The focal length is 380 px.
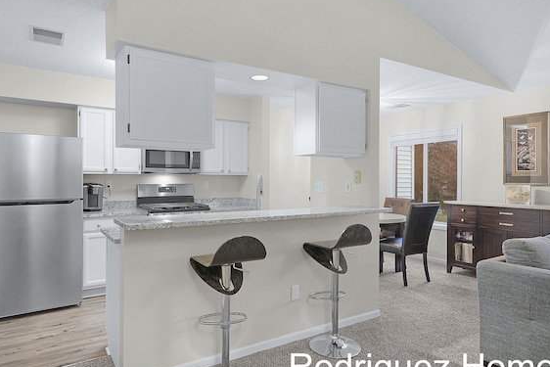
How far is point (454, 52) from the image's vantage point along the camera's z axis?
4036 millimetres

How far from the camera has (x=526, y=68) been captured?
405cm

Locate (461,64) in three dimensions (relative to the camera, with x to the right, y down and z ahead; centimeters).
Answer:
(200, -128, 411)

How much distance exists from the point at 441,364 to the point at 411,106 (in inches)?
157

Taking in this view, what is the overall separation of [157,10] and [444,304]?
3586mm

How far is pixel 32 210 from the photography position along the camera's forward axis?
3477 millimetres

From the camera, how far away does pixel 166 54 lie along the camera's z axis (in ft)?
8.15

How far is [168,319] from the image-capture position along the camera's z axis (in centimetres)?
238

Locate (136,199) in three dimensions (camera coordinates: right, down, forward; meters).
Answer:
(-1.78, 0.20, 4.78)

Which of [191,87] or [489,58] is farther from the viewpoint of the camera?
[489,58]

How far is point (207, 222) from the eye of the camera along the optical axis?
240 centimetres

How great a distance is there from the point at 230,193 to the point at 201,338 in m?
3.21

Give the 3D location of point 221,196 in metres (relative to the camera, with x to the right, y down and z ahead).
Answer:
(-0.79, 0.19, 5.52)

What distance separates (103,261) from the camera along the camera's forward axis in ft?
13.1

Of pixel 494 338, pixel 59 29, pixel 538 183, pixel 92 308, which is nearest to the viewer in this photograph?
pixel 494 338

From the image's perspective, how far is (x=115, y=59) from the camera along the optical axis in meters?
2.54

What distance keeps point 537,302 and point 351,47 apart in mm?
2330

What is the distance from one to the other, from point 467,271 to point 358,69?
326 centimetres

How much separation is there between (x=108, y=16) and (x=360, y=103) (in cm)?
214

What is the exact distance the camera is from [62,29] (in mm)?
2965

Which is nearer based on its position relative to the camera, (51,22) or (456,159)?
(51,22)

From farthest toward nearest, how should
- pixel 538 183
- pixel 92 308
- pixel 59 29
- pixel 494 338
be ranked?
pixel 538 183 → pixel 92 308 → pixel 59 29 → pixel 494 338

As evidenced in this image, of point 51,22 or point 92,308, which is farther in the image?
point 92,308
